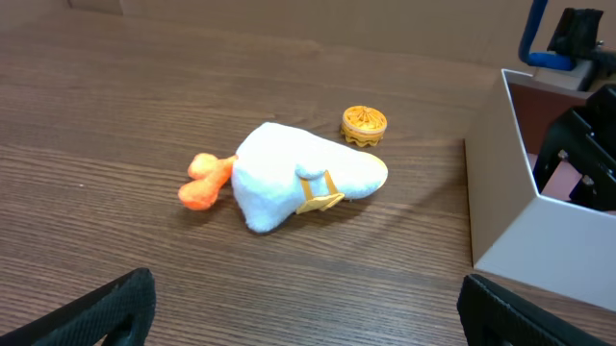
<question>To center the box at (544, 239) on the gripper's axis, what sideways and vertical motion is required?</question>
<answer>right by 159 millimetres, then down by 60 millimetres</answer>
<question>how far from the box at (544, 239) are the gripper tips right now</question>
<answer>196 millimetres</answer>
